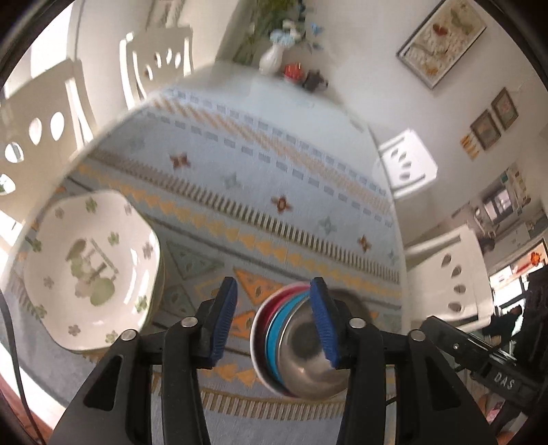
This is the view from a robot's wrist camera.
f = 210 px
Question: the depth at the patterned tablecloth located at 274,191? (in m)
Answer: 0.383 m.

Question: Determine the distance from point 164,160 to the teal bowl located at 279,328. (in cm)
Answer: 32.1 cm.

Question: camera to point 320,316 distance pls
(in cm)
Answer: 9.3 cm.

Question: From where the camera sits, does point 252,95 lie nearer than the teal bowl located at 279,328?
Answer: No.

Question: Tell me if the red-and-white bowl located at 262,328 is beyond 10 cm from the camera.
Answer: Yes.

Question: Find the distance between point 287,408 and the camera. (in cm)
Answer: 20.3 cm.

